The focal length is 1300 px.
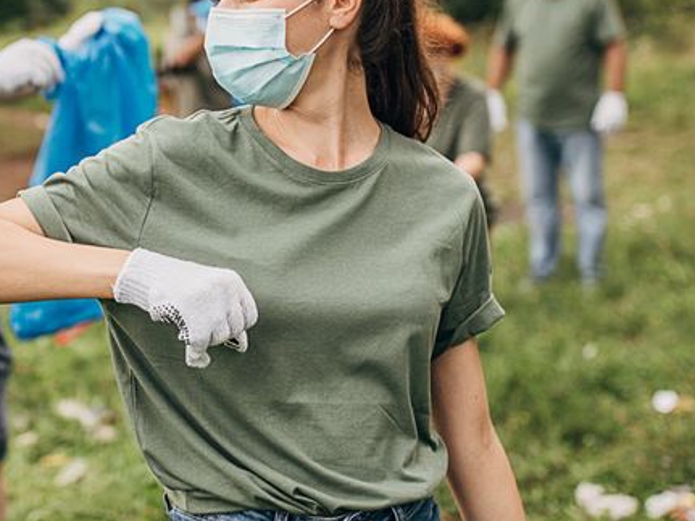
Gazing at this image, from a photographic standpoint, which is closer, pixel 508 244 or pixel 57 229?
pixel 57 229

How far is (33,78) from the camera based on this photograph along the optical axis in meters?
3.35

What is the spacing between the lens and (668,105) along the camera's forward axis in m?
13.0

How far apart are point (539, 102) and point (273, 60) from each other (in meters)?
5.66

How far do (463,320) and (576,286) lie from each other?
5363 millimetres

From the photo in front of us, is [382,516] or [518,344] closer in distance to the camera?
[382,516]

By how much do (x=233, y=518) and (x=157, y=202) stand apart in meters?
0.49

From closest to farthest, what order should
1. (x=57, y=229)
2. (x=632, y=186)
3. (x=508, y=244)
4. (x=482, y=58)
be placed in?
(x=57, y=229), (x=508, y=244), (x=632, y=186), (x=482, y=58)

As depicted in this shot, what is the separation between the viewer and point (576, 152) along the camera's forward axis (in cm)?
763

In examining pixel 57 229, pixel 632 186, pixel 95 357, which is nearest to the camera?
pixel 57 229

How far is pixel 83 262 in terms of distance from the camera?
1866 mm

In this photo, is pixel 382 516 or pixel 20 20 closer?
pixel 382 516

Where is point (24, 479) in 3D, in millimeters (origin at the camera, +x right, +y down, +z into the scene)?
(-1276, 869, 5052)

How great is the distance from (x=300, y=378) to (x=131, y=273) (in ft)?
1.03

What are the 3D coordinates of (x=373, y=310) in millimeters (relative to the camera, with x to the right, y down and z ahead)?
(38, 76, 1977)

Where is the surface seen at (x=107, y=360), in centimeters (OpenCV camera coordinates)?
(-115, 48, 616)

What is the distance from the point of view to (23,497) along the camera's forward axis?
488 cm

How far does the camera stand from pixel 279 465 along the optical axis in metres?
1.95

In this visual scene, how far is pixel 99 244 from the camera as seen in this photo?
1.96 meters

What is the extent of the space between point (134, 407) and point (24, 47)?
5.24 ft

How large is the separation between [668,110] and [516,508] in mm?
11027

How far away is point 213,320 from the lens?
1.79 meters

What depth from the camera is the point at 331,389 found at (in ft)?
6.50
